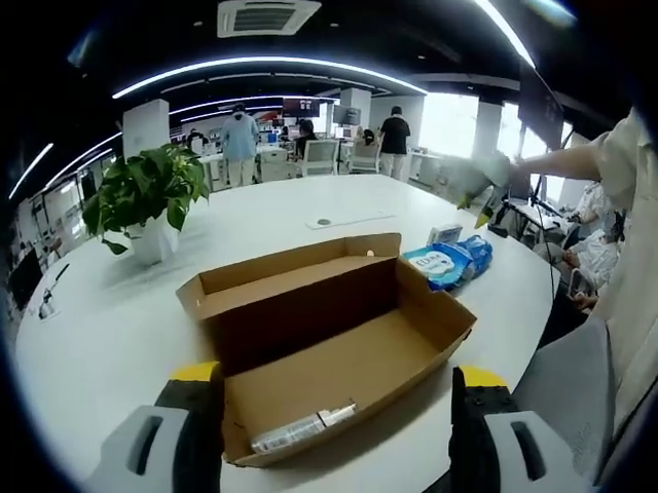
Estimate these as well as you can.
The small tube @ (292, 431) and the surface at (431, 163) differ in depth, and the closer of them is the small tube @ (292, 431).
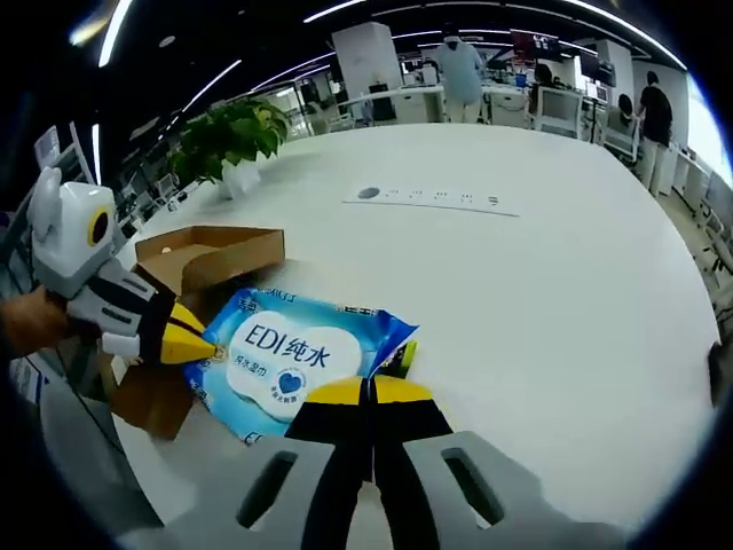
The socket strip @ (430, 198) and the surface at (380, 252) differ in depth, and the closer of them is the surface at (380, 252).
